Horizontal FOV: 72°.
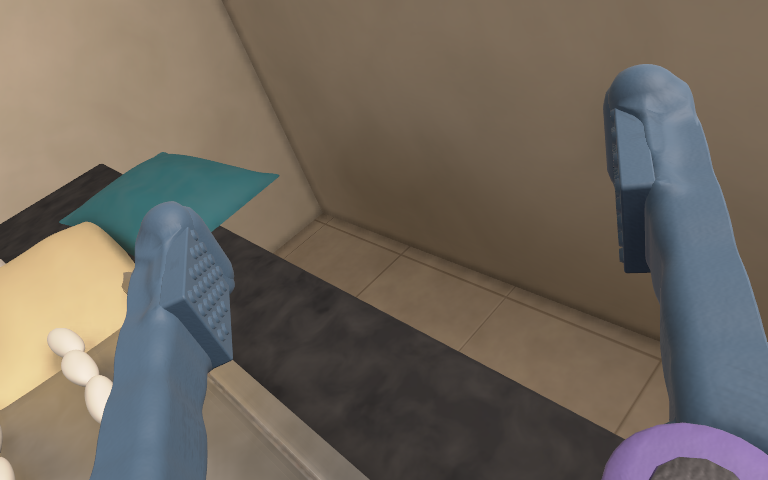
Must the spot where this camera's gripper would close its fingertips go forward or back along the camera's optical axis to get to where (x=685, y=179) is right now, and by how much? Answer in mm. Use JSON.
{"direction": "back", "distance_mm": 45}

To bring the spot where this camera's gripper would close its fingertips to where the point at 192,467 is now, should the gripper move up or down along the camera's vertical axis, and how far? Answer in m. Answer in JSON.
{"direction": "down", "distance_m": 0.053}

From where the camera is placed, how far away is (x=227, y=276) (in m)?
0.142

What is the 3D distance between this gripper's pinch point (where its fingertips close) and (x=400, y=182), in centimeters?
155.7

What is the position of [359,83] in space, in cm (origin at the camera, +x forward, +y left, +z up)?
(150.2, 7.0, 44.7)

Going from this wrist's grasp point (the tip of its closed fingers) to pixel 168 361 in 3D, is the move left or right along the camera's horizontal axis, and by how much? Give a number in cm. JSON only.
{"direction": "left", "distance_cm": 4.4}

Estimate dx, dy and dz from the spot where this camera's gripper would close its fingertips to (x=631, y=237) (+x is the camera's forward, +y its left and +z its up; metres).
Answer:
(-0.038, -0.042, -0.014)

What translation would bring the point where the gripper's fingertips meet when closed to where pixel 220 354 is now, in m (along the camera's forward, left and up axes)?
(-0.018, 0.040, -0.040)

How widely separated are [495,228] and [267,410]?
1.074 metres

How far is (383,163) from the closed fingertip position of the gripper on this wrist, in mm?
1564

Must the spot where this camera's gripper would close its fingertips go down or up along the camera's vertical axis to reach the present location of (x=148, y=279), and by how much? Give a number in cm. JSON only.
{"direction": "down", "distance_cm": 2.3}

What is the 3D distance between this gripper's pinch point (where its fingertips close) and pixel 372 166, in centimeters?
162.2

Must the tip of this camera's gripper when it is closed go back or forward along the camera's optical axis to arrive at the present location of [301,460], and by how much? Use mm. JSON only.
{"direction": "forward", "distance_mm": 333}

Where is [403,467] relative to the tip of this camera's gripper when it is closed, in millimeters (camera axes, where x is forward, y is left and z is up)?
(329, -14, -215)

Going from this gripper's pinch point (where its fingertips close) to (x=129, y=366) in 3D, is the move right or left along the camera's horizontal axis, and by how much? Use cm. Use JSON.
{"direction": "left", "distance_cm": 5.1}

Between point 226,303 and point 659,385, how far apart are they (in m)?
1.328

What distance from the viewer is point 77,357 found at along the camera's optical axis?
62.6cm

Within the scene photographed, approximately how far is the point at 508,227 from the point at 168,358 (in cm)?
139.8

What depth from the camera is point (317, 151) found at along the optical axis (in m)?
1.946

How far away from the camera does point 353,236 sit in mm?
2066
